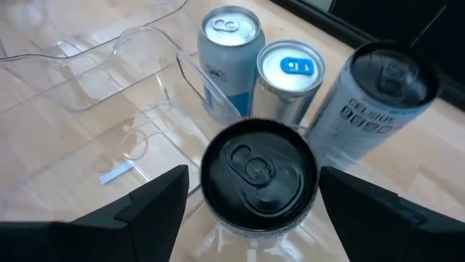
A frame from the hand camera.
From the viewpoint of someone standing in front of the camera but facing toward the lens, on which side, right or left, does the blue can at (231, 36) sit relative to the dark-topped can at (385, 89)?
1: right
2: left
1: right

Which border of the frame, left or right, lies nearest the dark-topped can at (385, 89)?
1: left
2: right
2: right

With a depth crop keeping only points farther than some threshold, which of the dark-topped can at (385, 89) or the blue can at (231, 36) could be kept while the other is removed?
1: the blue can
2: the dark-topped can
1: the blue can

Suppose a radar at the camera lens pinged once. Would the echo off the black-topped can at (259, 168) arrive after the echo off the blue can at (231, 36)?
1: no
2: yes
1: no

